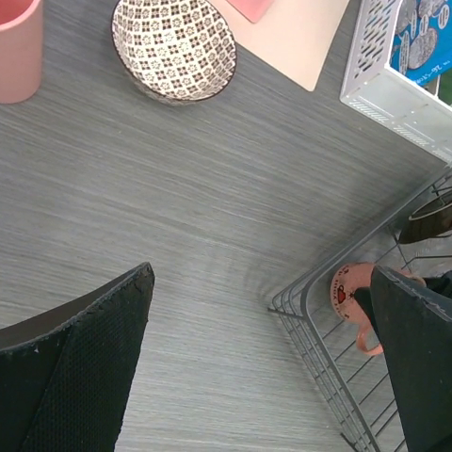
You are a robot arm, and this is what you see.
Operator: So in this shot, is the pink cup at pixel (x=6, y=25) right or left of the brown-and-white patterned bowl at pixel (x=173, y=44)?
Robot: Left.
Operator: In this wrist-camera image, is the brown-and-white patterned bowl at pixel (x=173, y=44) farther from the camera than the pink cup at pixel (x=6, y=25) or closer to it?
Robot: Farther.
